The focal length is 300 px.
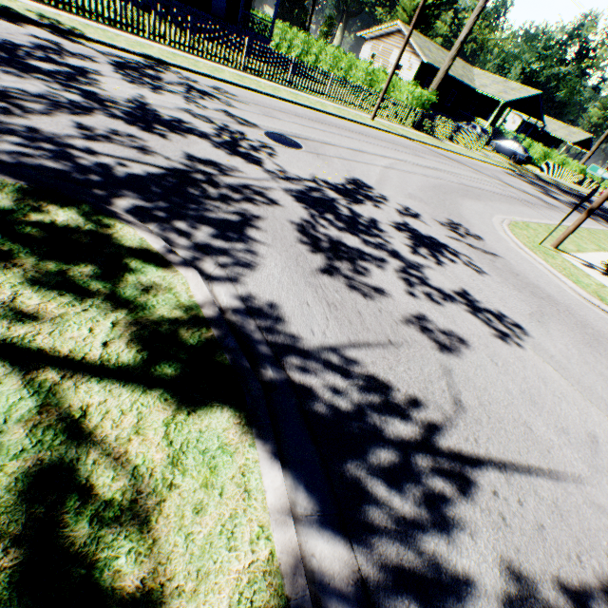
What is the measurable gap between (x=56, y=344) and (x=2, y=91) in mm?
5523

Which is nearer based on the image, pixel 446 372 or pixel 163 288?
pixel 163 288

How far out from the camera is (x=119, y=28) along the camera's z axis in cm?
1182

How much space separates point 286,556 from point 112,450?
1214mm

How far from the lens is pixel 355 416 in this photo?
2.73 meters

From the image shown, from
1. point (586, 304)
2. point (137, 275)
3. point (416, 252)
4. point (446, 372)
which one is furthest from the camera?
point (586, 304)

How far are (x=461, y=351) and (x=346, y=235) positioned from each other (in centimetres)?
266

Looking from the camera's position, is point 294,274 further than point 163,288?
Yes

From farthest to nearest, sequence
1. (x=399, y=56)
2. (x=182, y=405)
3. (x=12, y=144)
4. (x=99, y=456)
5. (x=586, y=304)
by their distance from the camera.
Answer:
(x=399, y=56), (x=586, y=304), (x=12, y=144), (x=182, y=405), (x=99, y=456)

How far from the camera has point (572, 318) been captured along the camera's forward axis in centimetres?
624

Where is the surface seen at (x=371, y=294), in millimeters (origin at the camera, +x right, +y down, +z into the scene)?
(961, -128, 4301)

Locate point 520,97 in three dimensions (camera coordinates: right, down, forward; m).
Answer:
(24.95, -23.85, 35.09)

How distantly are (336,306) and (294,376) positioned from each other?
129 centimetres

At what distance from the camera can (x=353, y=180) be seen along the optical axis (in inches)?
312

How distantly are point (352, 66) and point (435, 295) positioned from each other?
27.8 m

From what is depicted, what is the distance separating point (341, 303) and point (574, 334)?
4925 mm

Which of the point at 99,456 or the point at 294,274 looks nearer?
the point at 99,456

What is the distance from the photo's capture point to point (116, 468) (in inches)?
70.8

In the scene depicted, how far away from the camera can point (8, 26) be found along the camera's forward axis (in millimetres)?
7523

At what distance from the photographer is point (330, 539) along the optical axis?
1.98m

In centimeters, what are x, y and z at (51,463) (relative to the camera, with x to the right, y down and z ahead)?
(-142, 90, 172)

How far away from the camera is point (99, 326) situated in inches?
95.3

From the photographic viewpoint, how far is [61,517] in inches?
62.0
